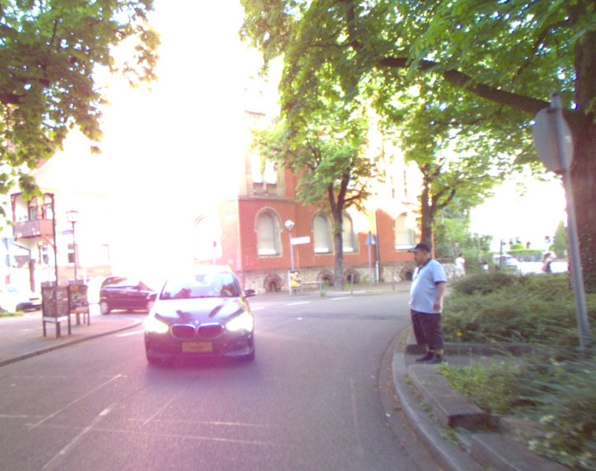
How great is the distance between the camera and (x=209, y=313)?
7.58 metres

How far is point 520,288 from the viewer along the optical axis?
43.8 ft

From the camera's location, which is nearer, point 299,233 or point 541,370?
point 541,370

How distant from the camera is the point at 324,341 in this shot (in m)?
10.7

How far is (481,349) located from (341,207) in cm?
1924

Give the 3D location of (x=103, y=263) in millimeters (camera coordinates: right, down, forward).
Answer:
(-17558, 2440, 40599)

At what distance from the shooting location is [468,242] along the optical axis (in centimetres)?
4362

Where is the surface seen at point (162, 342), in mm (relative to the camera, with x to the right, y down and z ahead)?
(-2093, 1643, 7074)

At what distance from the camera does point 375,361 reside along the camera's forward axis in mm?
8629

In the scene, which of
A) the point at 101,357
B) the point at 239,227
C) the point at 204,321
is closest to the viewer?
the point at 204,321

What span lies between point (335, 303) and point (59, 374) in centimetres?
1407

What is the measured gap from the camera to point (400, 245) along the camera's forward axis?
34312 millimetres

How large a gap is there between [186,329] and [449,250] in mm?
34937

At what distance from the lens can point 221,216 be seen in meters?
26.2

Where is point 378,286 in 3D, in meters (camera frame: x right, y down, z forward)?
(4.22, 2.99, 29.80)

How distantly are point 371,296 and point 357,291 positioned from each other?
288 cm

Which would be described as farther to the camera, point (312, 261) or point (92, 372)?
point (312, 261)

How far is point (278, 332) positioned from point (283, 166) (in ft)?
45.6

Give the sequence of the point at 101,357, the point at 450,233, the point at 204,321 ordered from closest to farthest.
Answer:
the point at 204,321 < the point at 101,357 < the point at 450,233

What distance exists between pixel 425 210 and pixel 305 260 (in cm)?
723

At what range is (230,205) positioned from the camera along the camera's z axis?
26013 millimetres

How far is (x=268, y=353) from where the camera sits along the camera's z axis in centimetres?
921

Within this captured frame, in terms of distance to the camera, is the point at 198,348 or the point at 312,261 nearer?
the point at 198,348
